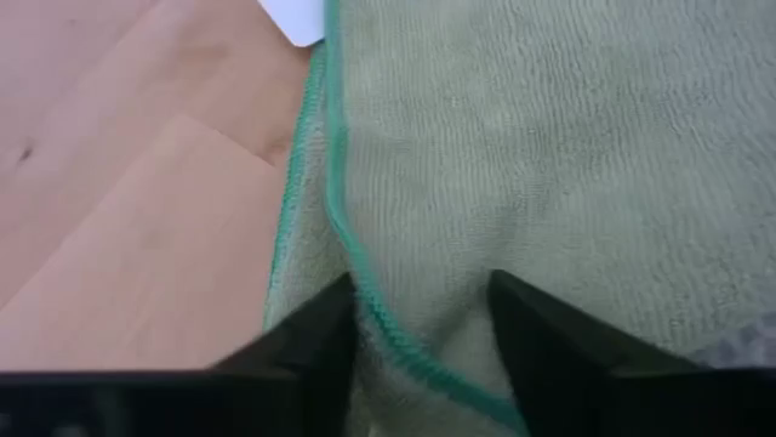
**The sage-green towel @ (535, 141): still ahead of the fingertips after they advance 20 mm in the direction they face? Yes or no?**
yes

**How big a vertical shift, in the tool frame, aims the gripper at the sage-green towel?**
up by 35 mm

**How far left or right should I steer the arm to line up with the sage-green towel?**
right by 40 mm

